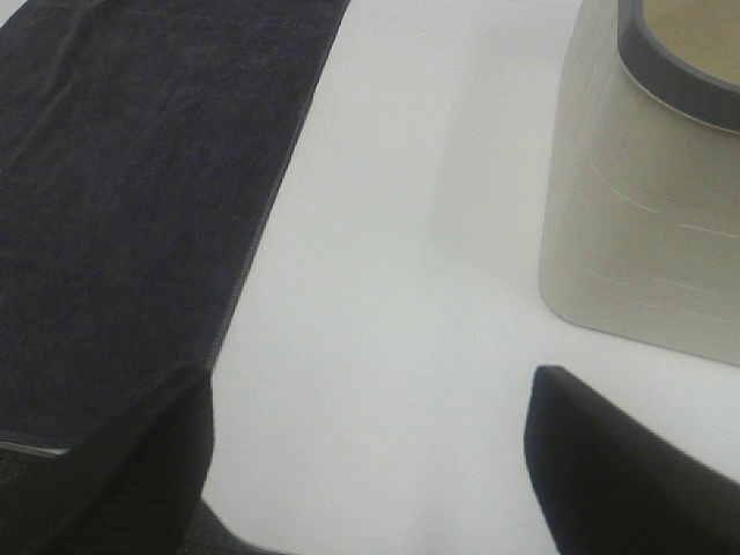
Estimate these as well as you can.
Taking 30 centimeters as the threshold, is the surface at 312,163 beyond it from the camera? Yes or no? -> yes
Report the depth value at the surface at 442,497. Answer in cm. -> 32.6
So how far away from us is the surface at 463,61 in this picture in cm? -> 55.5
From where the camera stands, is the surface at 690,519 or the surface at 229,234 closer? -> surface at 690,519
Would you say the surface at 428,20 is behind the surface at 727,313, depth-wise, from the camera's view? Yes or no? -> yes
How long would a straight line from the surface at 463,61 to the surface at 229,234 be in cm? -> 28.7
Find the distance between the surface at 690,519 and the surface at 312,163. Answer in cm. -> 42.6
